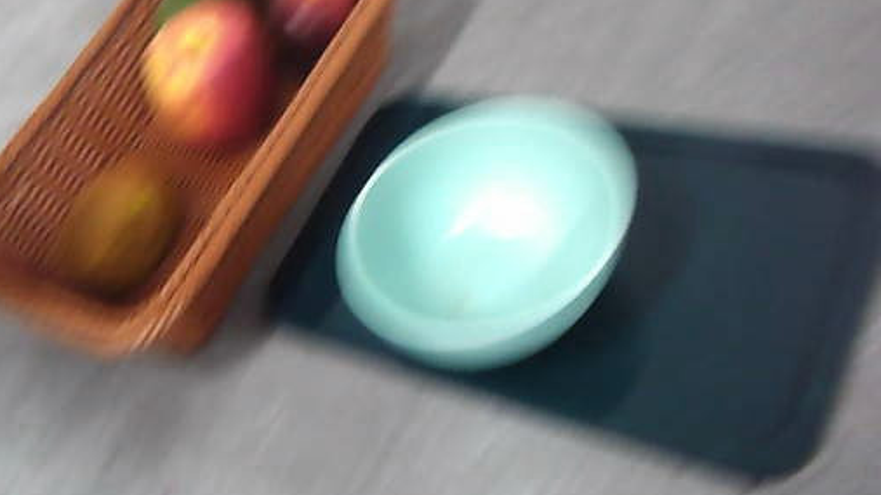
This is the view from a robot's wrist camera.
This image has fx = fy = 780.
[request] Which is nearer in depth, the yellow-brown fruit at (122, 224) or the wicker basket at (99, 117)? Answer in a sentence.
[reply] The yellow-brown fruit is nearer.
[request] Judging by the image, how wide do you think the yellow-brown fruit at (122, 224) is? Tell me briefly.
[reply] Maybe 0.058 m.
